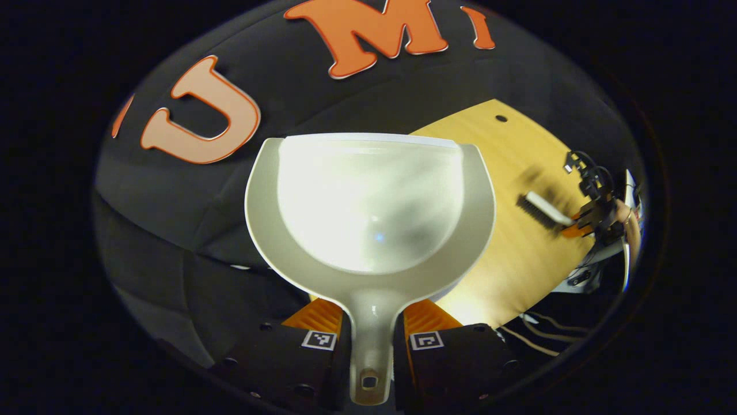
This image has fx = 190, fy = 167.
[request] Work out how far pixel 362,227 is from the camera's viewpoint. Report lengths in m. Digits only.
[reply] 0.171
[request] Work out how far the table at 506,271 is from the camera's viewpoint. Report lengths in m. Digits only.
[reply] 0.336
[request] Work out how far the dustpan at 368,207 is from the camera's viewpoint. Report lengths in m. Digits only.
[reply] 0.175
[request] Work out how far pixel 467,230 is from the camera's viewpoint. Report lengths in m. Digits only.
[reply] 0.148
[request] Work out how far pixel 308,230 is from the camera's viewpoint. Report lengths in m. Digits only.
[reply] 0.168
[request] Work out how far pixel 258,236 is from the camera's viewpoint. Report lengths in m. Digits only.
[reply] 0.127
